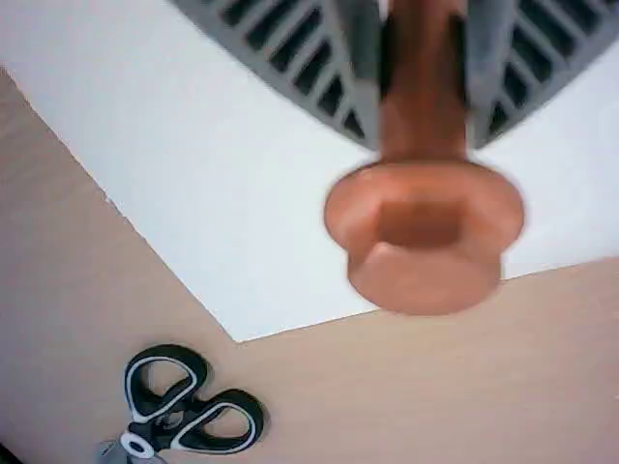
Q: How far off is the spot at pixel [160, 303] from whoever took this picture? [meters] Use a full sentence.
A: In camera coordinates, the spot at pixel [160, 303] has a depth of 0.300 meters.
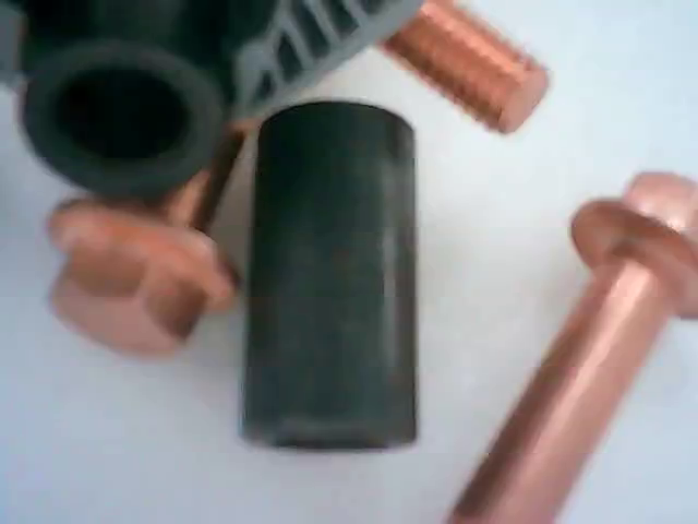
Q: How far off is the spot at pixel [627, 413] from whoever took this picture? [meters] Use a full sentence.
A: In camera coordinates, the spot at pixel [627, 413] has a depth of 0.164 meters.
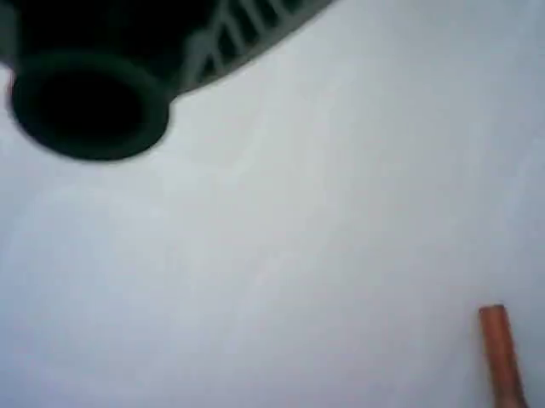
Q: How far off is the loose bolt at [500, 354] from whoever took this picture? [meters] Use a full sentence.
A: In camera coordinates, the loose bolt at [500, 354] has a depth of 0.265 meters.
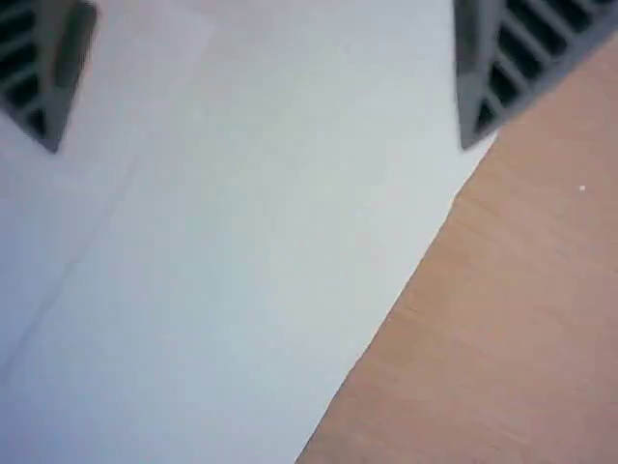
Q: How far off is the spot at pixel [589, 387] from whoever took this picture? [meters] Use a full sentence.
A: In camera coordinates, the spot at pixel [589, 387] has a depth of 0.255 meters.
